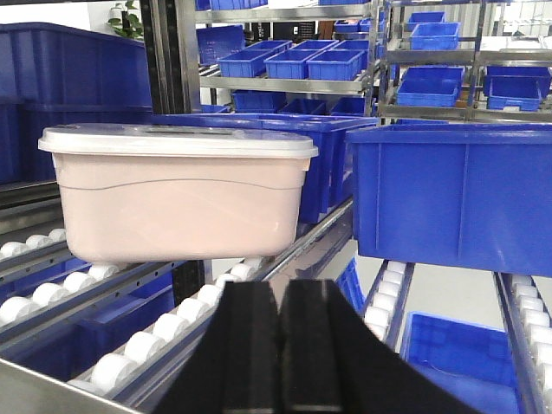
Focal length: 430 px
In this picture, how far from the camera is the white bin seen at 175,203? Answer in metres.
Estimated at 0.485 metres.
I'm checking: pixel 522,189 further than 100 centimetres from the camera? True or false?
false
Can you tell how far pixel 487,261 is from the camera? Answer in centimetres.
It's roughly 51.9 centimetres from the lens.
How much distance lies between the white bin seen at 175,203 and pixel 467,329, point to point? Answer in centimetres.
98.8 centimetres
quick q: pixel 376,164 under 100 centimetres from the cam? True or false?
true
